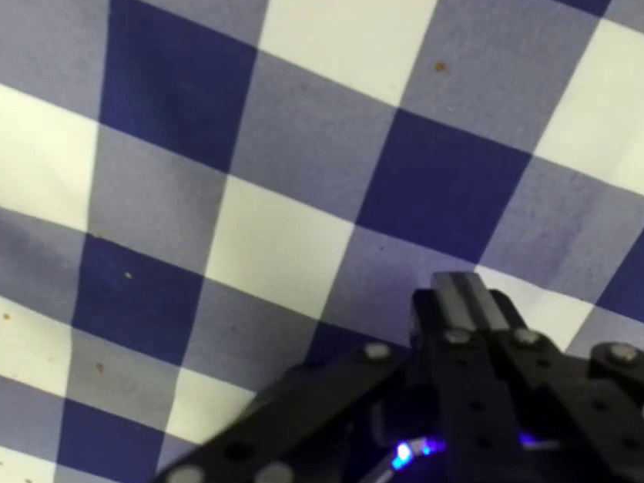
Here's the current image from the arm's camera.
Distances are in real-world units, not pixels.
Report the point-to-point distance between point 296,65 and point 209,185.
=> Roughly 4.9 centimetres.
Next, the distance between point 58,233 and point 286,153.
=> Roughly 8.9 centimetres.
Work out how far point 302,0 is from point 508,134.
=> Roughly 7.2 centimetres.
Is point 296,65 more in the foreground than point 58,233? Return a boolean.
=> True
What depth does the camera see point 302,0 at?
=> Roughly 16.0 centimetres.
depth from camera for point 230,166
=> Roughly 18.5 centimetres.
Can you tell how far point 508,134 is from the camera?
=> Roughly 16.9 centimetres.
